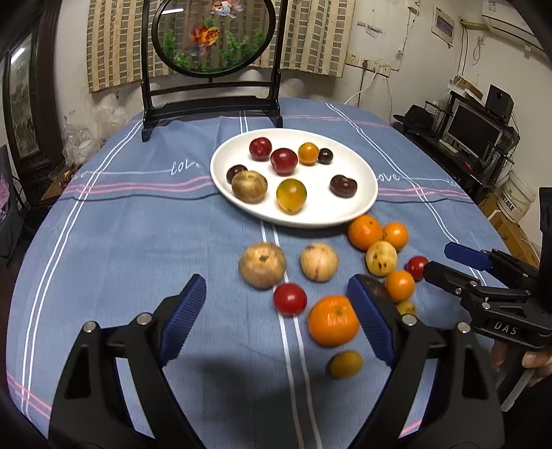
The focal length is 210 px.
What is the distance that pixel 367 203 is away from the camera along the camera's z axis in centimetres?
26.5

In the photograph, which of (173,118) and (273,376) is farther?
(173,118)

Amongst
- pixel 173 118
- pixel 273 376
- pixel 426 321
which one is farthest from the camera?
pixel 173 118

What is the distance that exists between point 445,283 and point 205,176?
1.023 ft

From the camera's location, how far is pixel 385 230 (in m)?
0.24

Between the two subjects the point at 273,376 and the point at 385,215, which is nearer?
the point at 273,376

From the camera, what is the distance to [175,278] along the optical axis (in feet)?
0.63

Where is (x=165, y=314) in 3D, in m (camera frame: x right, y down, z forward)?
(-0.046, 0.040, 0.074)

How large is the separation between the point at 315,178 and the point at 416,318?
28.6cm

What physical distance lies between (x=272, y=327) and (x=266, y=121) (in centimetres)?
49.8

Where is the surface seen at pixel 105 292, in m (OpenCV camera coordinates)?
(-0.181, 0.078, 0.162)

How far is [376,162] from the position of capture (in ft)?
1.32

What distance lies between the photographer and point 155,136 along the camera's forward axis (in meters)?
0.42

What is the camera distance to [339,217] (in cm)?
27.3

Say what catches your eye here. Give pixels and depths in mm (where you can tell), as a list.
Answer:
- black-framed round goldfish screen (212, 38)
- white plate (362, 207): 258 mm
- blue striped tablecloth (121, 242): 209 mm
- red tomato (290, 299): 169 mm
- brown round fruit (262, 265): 187 mm

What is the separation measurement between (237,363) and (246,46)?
59.4cm

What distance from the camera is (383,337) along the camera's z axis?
68 mm

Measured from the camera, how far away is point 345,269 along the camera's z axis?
222 mm
